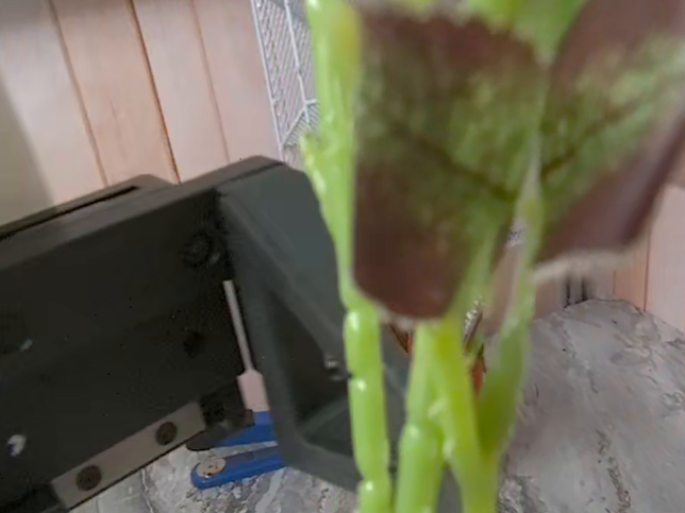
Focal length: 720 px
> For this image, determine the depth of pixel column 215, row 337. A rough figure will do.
0.17 m
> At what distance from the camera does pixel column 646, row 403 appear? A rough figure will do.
0.67 m
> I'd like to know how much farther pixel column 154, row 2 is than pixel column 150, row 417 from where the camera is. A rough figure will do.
0.52 m
